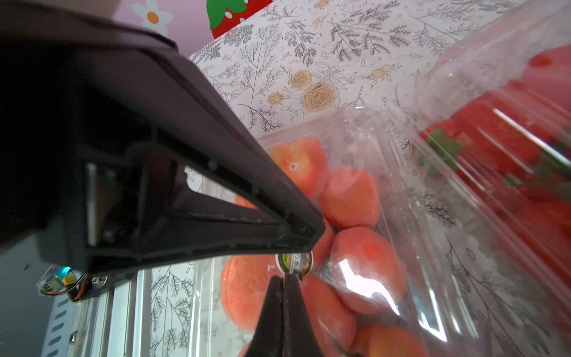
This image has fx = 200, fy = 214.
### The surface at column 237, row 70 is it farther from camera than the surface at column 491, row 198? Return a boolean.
true

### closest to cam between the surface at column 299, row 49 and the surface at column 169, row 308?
the surface at column 169, row 308

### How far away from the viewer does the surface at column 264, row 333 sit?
Depth: 6.3 centimetres.

